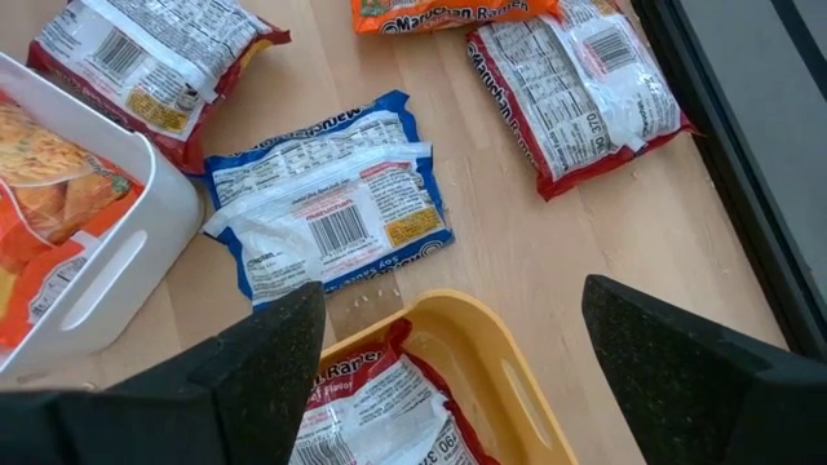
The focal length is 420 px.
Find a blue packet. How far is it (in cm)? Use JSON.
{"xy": [375, 124], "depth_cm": 27.1}
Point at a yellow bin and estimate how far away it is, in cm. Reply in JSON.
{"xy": [460, 340], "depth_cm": 25.5}
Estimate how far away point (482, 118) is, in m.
0.304
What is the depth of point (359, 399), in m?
0.219
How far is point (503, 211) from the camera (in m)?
0.291
